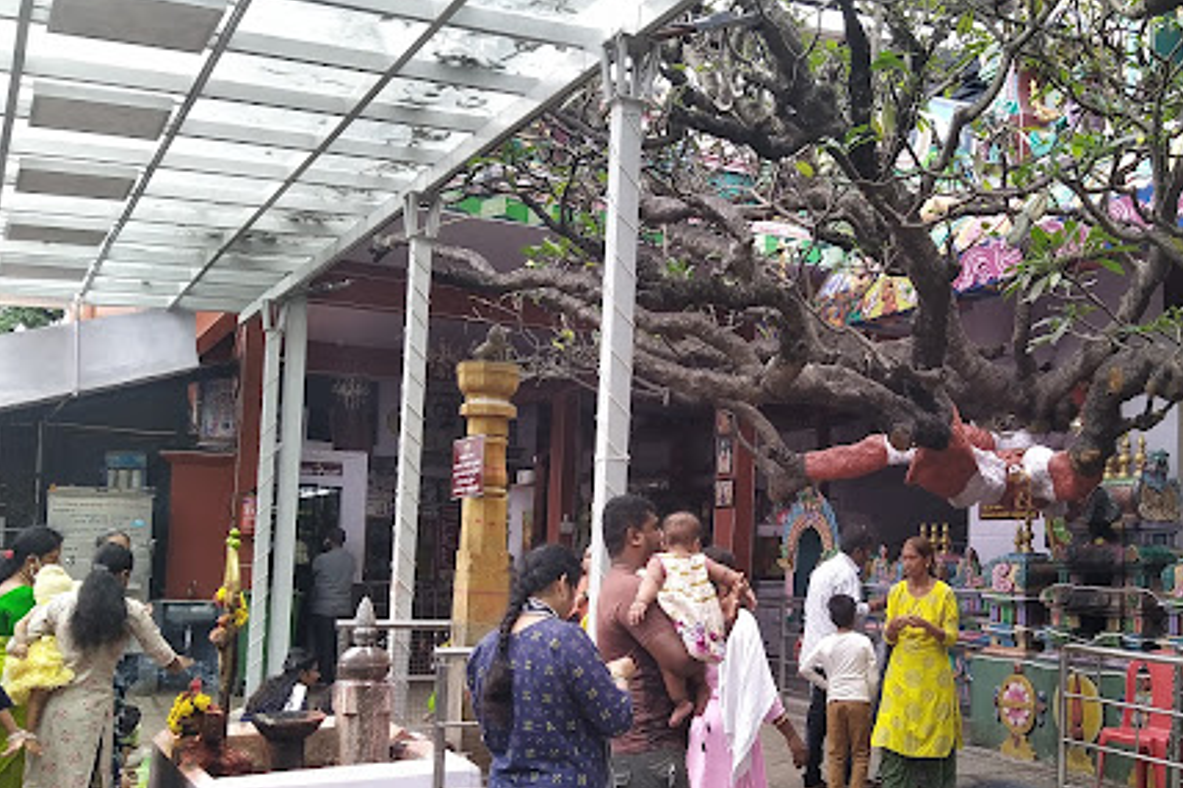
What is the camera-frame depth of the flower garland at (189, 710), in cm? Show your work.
Edges: (203, 683), (168, 730)
Real span parallel to the image plane ≈ 28.9 cm
Span in the image = sqrt((203 - 168)^2 + (730 - 683)^2) = 59 px
Focal length ≈ 1290 px
Depth = focal length * real span / span in the image = 1290 * 28.9 / 59 = 631.9 cm
